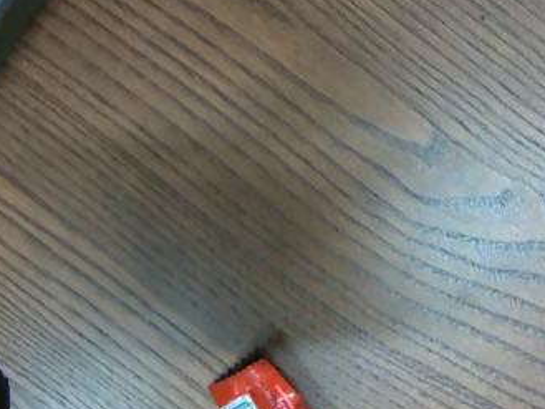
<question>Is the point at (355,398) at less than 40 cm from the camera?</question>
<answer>Yes</answer>
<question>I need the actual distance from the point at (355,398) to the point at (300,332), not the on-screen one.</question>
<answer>3.7 cm</answer>
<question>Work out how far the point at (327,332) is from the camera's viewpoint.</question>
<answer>22.5 cm</answer>
